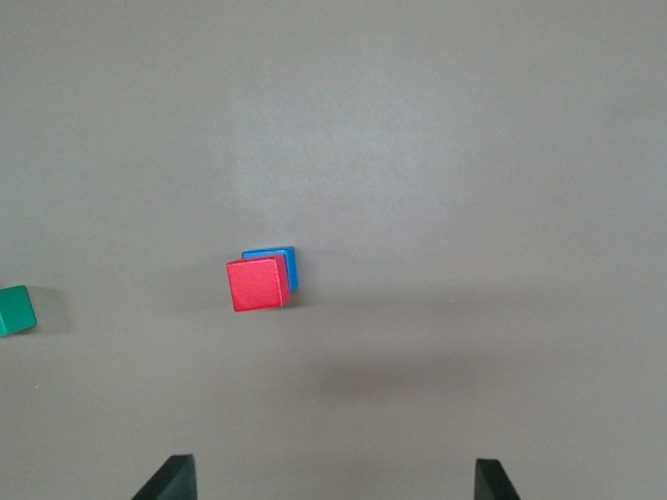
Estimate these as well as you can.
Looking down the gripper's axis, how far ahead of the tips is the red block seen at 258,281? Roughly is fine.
29 cm

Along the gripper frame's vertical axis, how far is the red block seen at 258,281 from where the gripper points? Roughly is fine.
4 cm up

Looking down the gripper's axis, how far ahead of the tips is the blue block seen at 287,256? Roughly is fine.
35 cm

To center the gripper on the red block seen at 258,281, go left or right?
left

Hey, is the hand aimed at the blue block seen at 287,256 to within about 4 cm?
no

